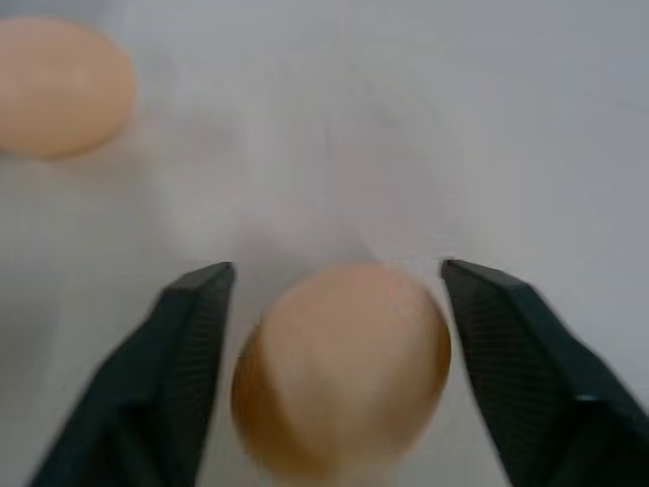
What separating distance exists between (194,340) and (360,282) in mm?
35

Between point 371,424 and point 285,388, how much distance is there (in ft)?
0.057

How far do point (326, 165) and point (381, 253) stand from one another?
0.040 m

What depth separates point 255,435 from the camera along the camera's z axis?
7.5cm

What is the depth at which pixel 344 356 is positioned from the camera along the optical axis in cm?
7.4

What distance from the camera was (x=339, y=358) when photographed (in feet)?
0.242

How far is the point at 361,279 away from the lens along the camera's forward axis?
85 millimetres

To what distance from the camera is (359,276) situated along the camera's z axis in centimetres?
8.6

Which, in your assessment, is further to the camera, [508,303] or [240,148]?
[240,148]

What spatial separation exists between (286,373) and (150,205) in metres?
0.088

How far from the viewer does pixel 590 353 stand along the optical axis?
0.204ft

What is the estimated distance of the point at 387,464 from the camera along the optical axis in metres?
0.079

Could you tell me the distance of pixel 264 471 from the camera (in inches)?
2.92

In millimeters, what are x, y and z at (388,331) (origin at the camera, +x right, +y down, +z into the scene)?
(14, 17, 78)

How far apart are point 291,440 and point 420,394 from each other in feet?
0.087

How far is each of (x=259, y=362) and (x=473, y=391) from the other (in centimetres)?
4.3

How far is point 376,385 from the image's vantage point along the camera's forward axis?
7.3cm

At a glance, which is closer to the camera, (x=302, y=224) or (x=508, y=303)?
(x=508, y=303)

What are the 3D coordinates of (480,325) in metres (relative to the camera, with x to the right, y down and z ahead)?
(0.032, 0.016, 0.079)

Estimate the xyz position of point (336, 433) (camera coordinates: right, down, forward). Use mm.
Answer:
(3, 34, 72)
